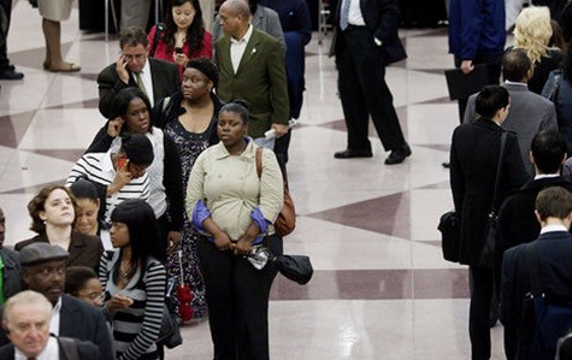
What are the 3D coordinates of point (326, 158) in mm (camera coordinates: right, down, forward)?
(312, -165, 22086)

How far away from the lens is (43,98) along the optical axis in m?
25.6

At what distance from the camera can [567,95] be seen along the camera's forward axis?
16018 mm

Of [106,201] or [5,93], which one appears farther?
[5,93]

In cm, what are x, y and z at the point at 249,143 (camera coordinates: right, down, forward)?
(-18, -18, 1407)

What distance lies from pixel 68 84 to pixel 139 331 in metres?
14.4

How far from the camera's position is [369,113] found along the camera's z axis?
22080mm

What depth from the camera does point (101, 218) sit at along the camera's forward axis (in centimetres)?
1425

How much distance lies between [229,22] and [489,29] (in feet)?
10.2

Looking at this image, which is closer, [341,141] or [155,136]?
[155,136]

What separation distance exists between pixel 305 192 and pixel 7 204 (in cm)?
213

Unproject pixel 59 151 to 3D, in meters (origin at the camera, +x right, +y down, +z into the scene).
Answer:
(-1.76, -0.22, 22.51)

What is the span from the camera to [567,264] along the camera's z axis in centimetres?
1167

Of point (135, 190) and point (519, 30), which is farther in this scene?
point (519, 30)

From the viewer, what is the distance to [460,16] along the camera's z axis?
20098 mm

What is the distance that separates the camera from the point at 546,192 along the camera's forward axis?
11975 millimetres

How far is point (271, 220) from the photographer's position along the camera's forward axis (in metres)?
13.8

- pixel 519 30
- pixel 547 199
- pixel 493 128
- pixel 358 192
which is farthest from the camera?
pixel 358 192

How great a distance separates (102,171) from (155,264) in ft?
7.91

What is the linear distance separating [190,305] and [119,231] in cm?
389

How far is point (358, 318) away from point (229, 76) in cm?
224

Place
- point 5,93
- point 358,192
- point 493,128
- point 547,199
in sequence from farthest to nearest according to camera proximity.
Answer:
1. point 5,93
2. point 358,192
3. point 493,128
4. point 547,199

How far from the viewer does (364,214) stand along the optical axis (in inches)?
768
